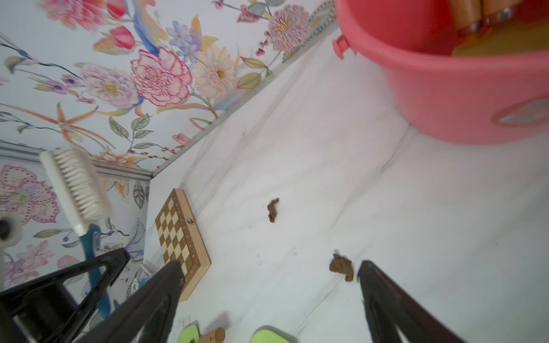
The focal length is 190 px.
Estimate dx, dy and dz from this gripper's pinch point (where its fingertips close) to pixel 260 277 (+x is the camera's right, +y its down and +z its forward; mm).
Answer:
(-14, 137, 247)

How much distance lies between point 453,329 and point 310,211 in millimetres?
188

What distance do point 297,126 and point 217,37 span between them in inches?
9.49

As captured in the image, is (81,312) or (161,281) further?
(81,312)

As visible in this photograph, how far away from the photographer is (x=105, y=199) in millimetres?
207

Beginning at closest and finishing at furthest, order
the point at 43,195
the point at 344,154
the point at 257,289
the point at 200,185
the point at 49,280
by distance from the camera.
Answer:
the point at 49,280 < the point at 344,154 < the point at 257,289 < the point at 200,185 < the point at 43,195

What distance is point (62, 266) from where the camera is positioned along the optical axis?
54.6 centimetres

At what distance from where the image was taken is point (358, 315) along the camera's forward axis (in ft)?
0.796

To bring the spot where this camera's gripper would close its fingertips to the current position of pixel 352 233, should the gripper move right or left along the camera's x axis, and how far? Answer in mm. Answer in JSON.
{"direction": "right", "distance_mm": 117}

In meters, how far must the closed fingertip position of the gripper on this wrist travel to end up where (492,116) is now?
0.198

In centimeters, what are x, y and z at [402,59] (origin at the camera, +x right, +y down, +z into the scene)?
(7.7, -5.6, 11.0)

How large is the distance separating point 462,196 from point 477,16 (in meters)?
0.165

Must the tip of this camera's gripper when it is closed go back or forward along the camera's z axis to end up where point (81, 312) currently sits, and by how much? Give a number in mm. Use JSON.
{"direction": "forward", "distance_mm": 73}

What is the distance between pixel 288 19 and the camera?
0.391 metres

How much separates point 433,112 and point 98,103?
25.67 inches

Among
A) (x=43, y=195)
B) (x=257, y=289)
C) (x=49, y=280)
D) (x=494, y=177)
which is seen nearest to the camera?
(x=49, y=280)

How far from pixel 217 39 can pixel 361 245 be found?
43.9 centimetres

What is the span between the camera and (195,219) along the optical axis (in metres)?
0.502

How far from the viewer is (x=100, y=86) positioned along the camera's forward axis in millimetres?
439

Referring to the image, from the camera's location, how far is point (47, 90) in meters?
0.422

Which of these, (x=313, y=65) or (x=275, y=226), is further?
(x=313, y=65)

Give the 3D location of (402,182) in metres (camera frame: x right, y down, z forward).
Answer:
(0.172, 0.021, 0.245)

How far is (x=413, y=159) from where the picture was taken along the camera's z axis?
0.243 meters

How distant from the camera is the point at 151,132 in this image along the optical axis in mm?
590

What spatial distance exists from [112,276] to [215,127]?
0.419 m

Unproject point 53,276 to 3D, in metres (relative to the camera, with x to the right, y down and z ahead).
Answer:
(-0.183, 0.089, 0.164)

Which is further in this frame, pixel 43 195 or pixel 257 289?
pixel 43 195
